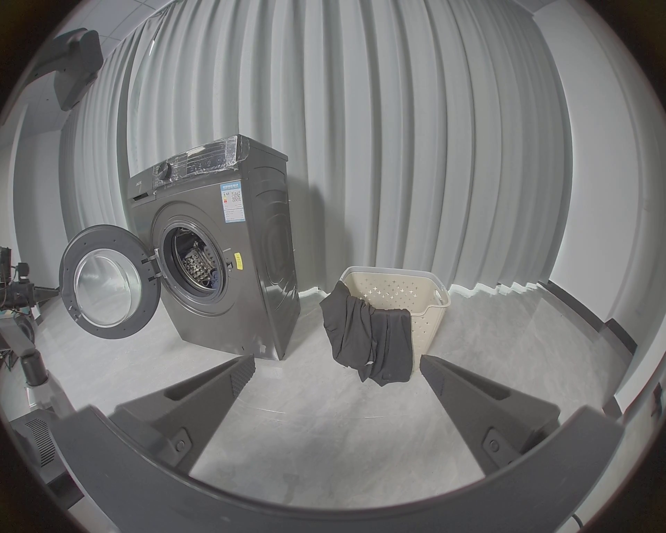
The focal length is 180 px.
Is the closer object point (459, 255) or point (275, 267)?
point (275, 267)

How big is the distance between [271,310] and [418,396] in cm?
64.4

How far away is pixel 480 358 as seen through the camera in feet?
2.13

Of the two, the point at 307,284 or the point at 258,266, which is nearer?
the point at 258,266

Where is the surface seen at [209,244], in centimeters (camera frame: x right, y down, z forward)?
(-40.0, -6.9, 51.0)

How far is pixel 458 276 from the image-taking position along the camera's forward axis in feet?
3.86

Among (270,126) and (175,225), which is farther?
(270,126)

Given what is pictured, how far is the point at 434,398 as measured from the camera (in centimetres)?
52.6

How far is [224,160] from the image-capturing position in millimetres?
393

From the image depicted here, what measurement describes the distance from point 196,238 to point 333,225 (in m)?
0.77

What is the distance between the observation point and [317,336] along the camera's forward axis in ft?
2.87

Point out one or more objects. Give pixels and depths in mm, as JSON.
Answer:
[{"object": "black garment", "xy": [367, 340], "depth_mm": 547}]

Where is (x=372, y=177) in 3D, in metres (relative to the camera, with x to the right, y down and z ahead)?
(0.206, -0.473, 0.888)

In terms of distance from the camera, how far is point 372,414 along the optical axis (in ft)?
1.66

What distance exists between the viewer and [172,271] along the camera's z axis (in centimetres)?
59.6

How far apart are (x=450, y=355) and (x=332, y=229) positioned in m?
0.91

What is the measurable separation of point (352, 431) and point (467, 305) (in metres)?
1.06

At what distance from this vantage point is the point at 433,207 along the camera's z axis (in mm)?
941
